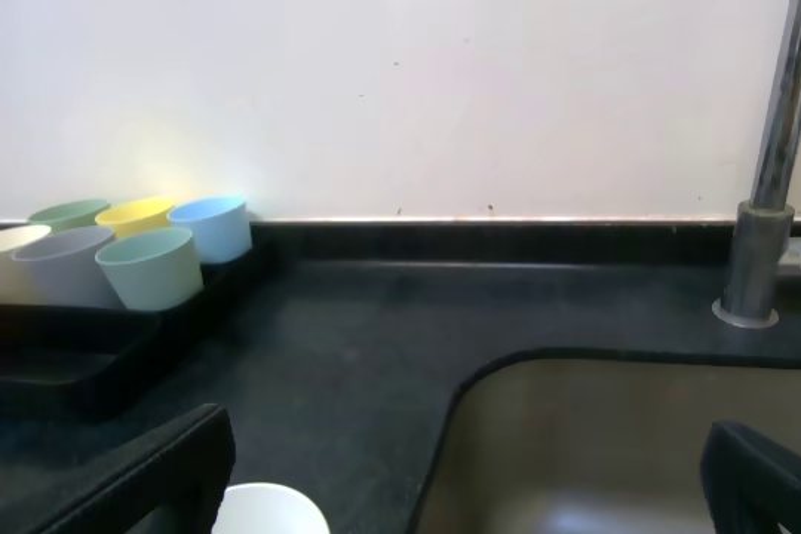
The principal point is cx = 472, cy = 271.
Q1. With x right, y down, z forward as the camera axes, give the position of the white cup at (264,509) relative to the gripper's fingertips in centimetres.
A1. (-8.1, 6.2, 8.8)

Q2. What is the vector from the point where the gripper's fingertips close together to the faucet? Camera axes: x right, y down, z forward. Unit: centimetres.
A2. (22.0, -4.3, 25.8)

